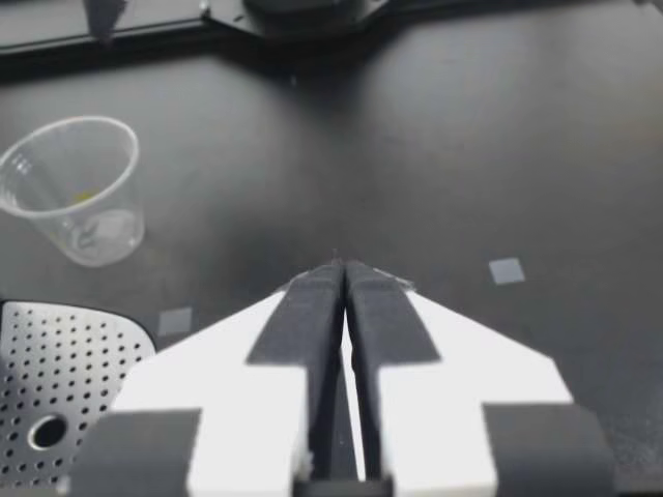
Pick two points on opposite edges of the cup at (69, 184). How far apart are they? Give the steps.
True size ≈ 9.4 cm
Edge pixels: (65, 121), (75, 262)
Apparent size = sqrt((75 - 65)^2 + (262 - 121)^2) = 141 px
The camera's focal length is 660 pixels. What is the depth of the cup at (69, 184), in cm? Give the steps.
Distance from the camera = focal length * true size / apparent size = 660 * 9.4 / 141 = 44.0 cm
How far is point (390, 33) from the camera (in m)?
0.583
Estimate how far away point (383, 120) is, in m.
0.508
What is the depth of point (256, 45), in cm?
58.6
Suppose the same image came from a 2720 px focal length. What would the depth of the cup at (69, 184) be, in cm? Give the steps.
Distance from the camera = focal length * true size / apparent size = 2720 * 9.4 / 141 = 181.3 cm
